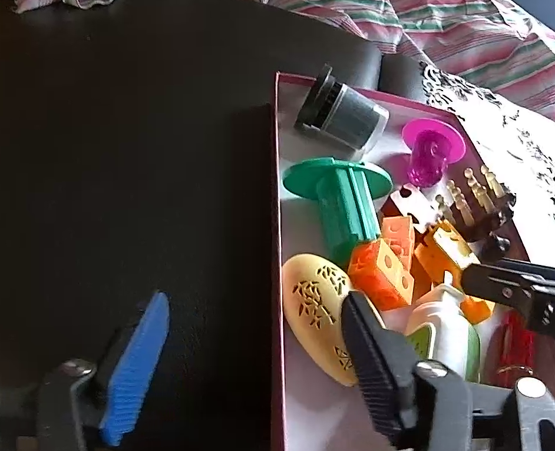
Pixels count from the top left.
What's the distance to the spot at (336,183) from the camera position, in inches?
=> 8
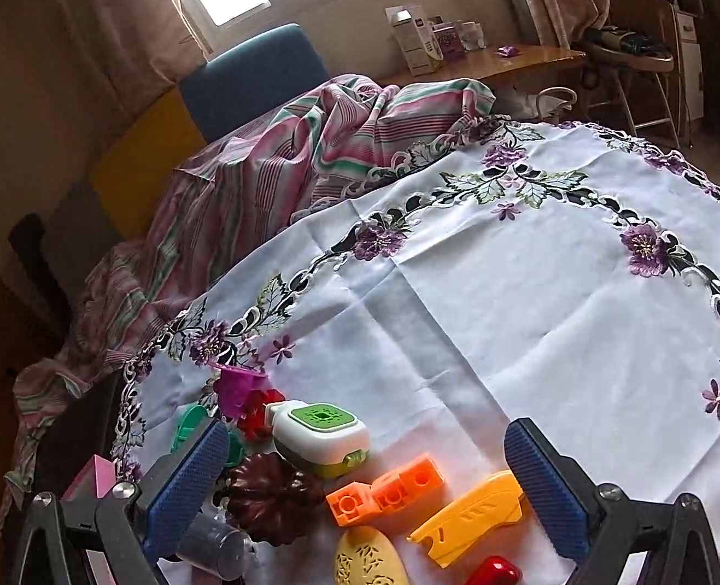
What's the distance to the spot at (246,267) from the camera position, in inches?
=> 17
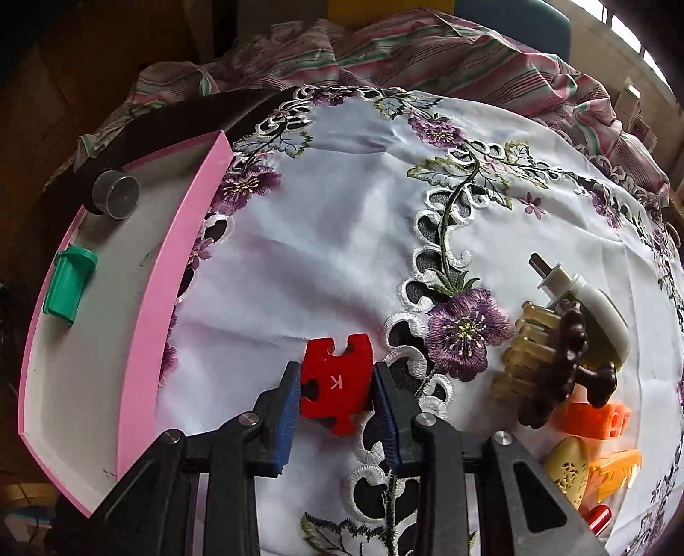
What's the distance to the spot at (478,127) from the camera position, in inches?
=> 9
